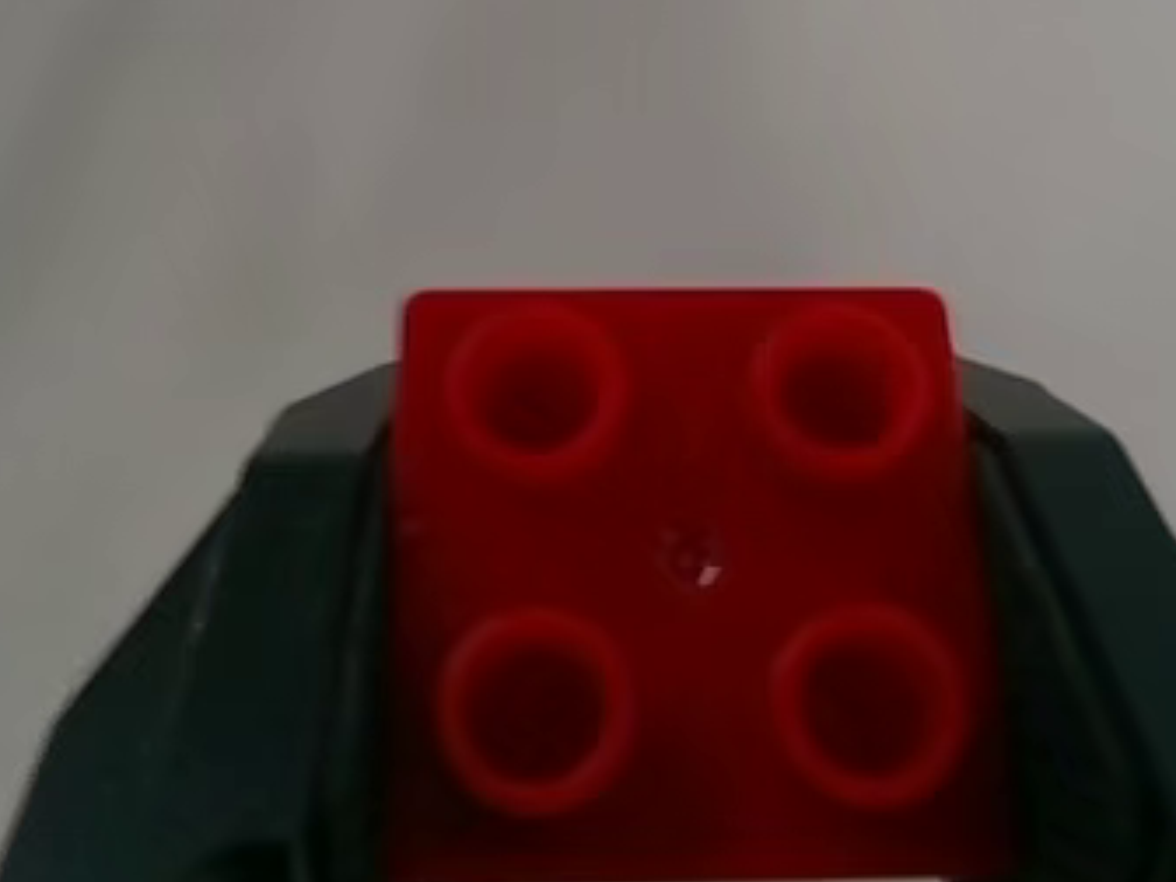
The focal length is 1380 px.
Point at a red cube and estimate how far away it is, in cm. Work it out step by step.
Position in the image: (694, 645)
Opposite edges: (698, 292), (698, 880)
Apparent span = 880 - 292 = 588 px
Physical span ≈ 3.1 cm
Distance from the camera = focal length * physical span / apparent span = 1380 * 3.1 / 588 = 7.3 cm
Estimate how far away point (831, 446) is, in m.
0.075
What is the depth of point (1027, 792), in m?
0.067
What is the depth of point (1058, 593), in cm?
6.7
